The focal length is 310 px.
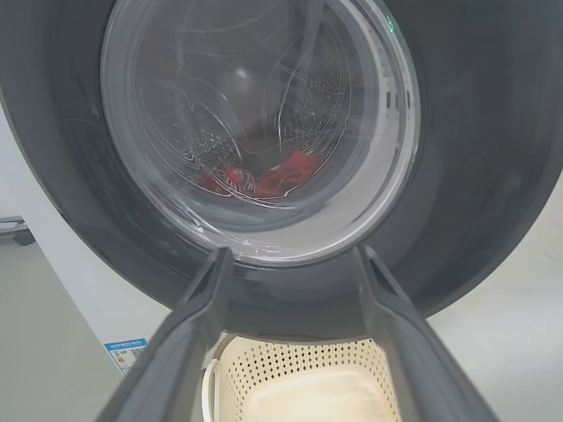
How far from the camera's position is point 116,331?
1.470ft

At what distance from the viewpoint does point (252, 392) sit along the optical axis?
491mm

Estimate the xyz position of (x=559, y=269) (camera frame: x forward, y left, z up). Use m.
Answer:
(0.723, -0.691, -0.145)

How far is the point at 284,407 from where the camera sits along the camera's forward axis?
49.1cm

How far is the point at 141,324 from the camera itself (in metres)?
0.444

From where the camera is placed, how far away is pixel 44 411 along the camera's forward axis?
514 mm

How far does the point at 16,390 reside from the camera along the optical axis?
54.6 cm

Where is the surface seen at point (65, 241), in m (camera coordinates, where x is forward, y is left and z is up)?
(0.370, 0.262, -0.037)

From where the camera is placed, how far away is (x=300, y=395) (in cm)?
51.0

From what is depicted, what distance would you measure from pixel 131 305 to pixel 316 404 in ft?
1.122

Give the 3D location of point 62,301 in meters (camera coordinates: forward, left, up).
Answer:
(0.729, 0.528, -0.219)

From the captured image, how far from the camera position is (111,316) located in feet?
1.433

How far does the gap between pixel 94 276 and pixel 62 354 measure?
0.352 m

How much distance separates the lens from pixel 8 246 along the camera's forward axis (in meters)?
0.921
